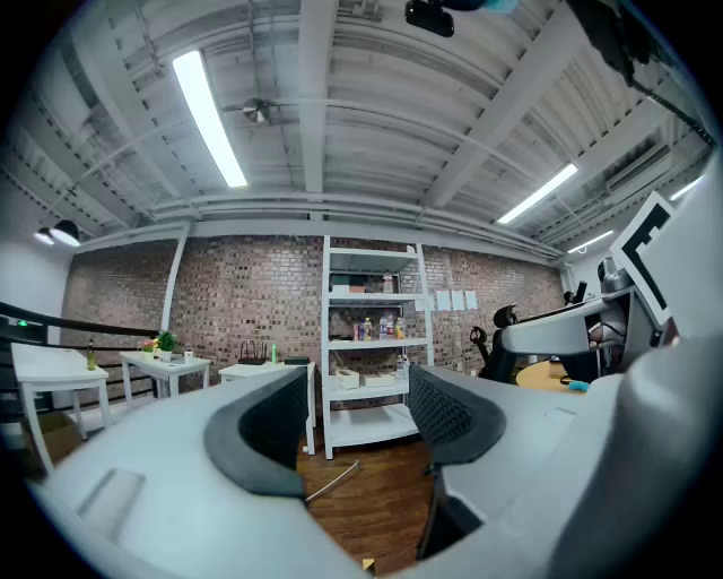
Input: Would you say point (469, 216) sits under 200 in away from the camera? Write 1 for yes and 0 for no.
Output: 1
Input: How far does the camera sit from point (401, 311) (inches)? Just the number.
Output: 81.7
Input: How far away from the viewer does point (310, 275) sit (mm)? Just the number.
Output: 2053
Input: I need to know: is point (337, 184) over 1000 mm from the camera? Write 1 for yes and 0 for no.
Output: 1
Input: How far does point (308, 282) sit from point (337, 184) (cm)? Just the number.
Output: 132.8
